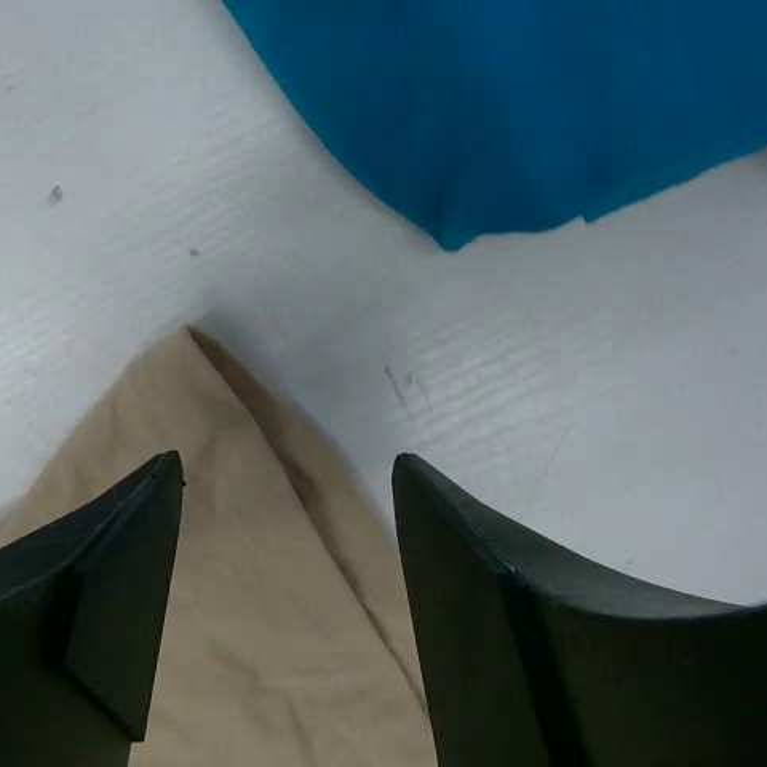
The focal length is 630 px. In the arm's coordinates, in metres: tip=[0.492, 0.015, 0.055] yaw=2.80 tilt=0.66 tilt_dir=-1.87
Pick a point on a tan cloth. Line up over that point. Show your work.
Tan cloth: pixel (288, 662)
Going straight down, the gripper lands at: (293, 423)
Offset right in the image ≈ -0.002 m
Offset up in the image ≈ -0.087 m
Image right, in the arm's axes = (cos(yaw), sin(yaw)) = (cos(2.80), sin(2.80)) = (-0.942, 0.335)
Image up, in the arm's axes = (-sin(yaw), cos(yaw)) = (-0.335, -0.942)
Move = offset right · image right + offset up · image up = -0.002 · (-0.942, 0.335) + (-0.087) · (-0.335, -0.942) = (0.031, 0.081) m
Target = tip + move = (0.492, 0.015) + (0.031, 0.081) = (0.523, 0.096) m
Length of the move = √(0.031² + 0.081²) = 0.087 m
Lined up before moving (within 0.02 m)? 0.087 ≥ 0.02, so no
